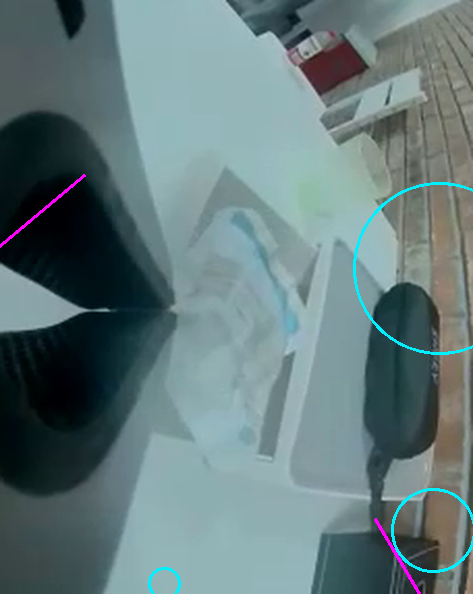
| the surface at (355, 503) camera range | 0.312 meters |
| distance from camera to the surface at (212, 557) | 0.198 meters |
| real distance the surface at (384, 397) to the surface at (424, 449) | 0.055 meters |
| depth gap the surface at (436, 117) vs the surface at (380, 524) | 0.395 meters |
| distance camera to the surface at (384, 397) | 0.211 meters |
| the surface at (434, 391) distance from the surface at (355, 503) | 0.208 meters |
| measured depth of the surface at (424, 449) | 0.197 meters |
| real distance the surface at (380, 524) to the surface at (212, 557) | 0.256 meters |
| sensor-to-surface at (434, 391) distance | 0.203 meters |
